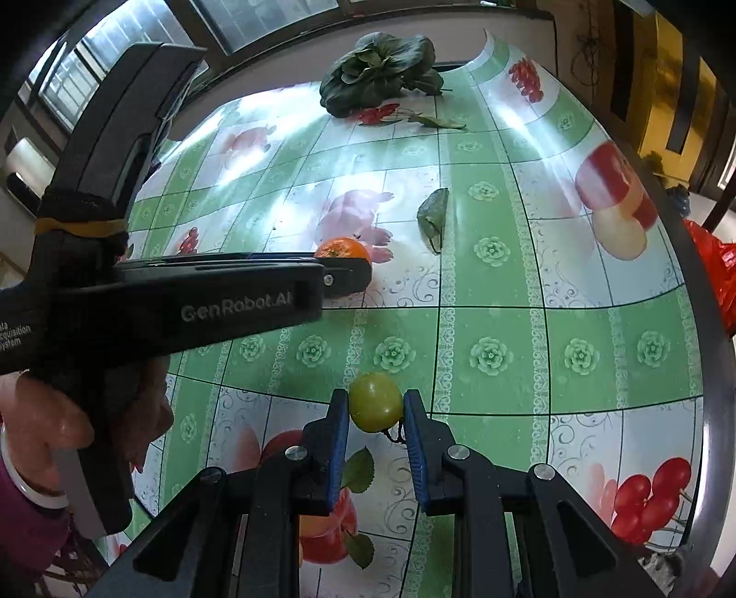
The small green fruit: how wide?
2.2 cm.
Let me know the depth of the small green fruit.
11.0 cm.
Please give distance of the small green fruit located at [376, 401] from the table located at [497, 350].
7.1 cm.
